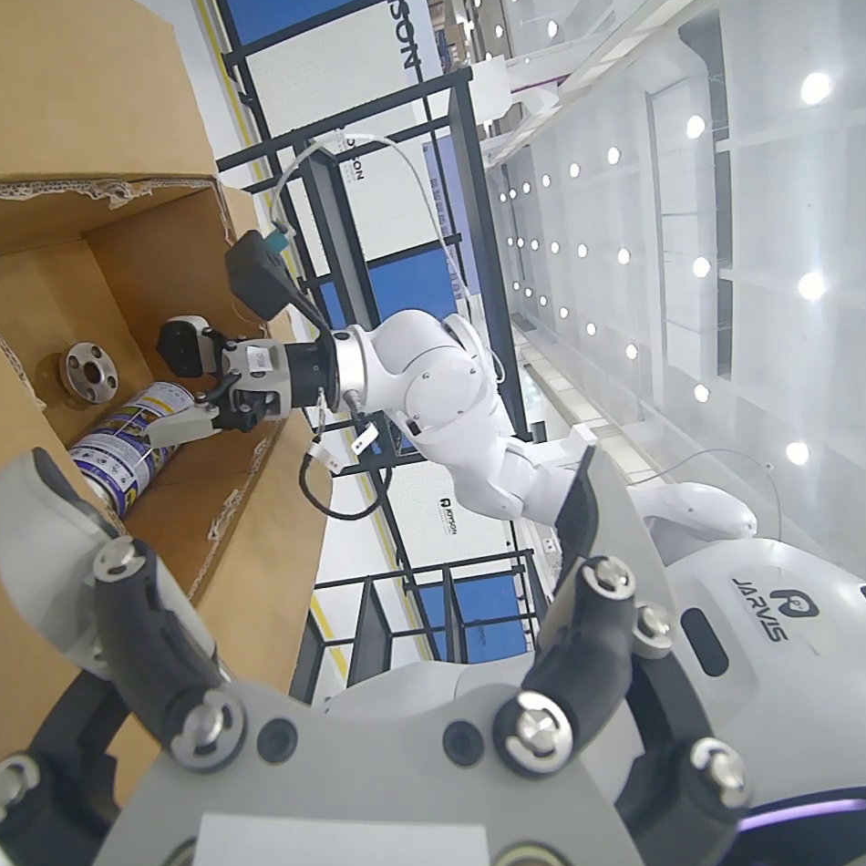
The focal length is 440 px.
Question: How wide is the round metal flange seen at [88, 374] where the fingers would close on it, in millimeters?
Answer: Roughly 53 millimeters.

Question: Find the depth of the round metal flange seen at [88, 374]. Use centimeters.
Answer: I'd estimate 38.4 centimeters.

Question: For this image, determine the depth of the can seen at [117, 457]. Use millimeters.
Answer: Roughly 341 millimeters.

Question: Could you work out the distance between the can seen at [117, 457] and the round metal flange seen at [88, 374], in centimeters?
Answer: That's roughly 9.8 centimeters.

